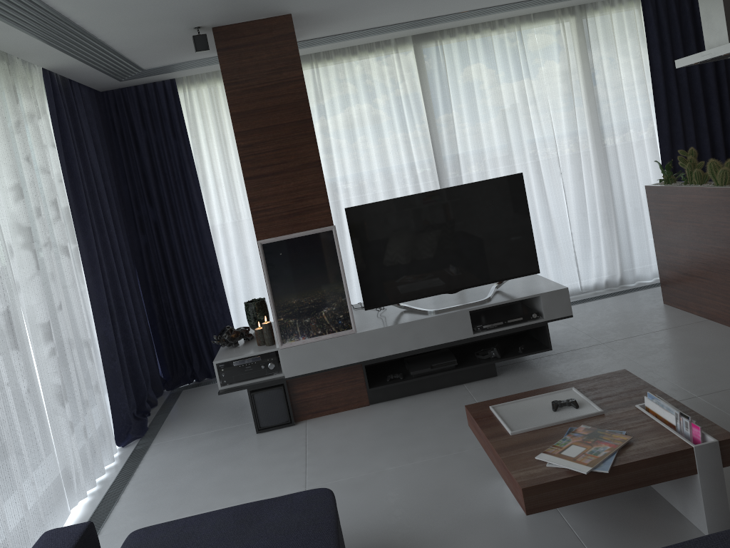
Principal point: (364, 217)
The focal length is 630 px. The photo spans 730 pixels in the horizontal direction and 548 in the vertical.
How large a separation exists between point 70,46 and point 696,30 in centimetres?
515

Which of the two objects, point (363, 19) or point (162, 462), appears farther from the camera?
point (363, 19)

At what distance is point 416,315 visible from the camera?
13.7ft

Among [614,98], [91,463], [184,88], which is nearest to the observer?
[91,463]

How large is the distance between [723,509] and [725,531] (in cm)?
50

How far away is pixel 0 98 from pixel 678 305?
4.79 meters

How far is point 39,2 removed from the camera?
286 centimetres

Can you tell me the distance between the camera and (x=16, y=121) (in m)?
3.57

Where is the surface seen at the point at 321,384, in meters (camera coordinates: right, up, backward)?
(-0.28, -1.08, -4.08)

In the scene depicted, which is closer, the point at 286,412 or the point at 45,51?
the point at 45,51

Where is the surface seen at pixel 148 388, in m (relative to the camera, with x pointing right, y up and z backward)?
(-1.68, -1.33, -4.89)

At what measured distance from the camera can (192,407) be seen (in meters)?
4.77

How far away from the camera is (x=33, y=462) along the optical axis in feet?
10.1

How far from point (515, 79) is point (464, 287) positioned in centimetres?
225

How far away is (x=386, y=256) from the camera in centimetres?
422

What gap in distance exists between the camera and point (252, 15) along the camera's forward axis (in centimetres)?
378

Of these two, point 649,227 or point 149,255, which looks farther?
point 649,227

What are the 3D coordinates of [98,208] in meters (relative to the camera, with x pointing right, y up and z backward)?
(-1.93, 0.07, -4.57)

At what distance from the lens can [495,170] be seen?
5.59 meters

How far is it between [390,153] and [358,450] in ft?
9.20

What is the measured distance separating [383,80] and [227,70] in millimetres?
1891

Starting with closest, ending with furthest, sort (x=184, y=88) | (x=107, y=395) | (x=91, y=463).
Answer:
(x=91, y=463) → (x=107, y=395) → (x=184, y=88)

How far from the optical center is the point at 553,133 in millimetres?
5619
